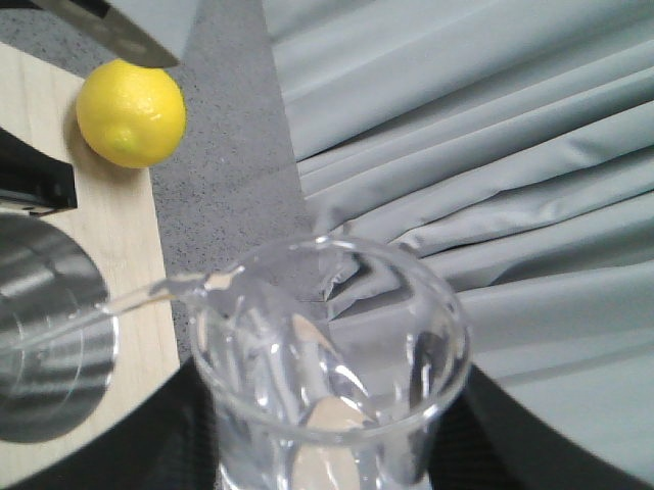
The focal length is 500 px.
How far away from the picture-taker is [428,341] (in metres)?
0.11

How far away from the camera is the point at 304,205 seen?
0.70 meters

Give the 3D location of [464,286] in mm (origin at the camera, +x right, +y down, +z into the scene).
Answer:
(164, 64, 614)

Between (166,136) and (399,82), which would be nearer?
(166,136)

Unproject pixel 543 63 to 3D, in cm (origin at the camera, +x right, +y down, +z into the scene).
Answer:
(26.6, -21.3, 63.2)

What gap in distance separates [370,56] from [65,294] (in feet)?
2.13

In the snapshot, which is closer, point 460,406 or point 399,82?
point 460,406

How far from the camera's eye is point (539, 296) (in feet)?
1.88

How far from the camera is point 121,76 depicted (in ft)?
1.01

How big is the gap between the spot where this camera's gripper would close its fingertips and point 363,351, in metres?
0.01

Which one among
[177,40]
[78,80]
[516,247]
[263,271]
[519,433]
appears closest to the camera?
[519,433]

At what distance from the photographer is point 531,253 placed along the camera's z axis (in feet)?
1.88

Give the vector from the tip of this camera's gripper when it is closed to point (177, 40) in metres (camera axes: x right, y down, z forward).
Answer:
(-0.044, -0.087, 0.026)

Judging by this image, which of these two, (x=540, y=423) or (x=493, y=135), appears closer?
(x=540, y=423)

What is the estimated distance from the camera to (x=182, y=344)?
1.296 feet

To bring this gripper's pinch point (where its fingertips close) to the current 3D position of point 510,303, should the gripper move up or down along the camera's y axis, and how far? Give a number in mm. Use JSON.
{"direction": "down", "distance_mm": 49}

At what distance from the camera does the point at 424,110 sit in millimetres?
684

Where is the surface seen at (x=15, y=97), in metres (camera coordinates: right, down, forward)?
(-0.184, -0.080, 0.295)

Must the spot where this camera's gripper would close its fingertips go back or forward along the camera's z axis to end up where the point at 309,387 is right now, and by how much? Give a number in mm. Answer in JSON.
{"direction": "back", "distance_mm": 22}

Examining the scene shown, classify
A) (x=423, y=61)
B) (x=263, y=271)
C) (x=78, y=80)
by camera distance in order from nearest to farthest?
(x=263, y=271) → (x=78, y=80) → (x=423, y=61)

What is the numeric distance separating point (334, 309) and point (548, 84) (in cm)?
56.9

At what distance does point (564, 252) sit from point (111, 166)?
47.5 centimetres

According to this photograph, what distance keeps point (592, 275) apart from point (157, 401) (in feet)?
1.88

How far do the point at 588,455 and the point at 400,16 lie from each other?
2.395 ft

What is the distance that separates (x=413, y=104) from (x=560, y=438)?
64.0 centimetres

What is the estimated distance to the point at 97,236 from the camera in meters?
0.32

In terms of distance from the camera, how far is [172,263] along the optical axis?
0.41 meters
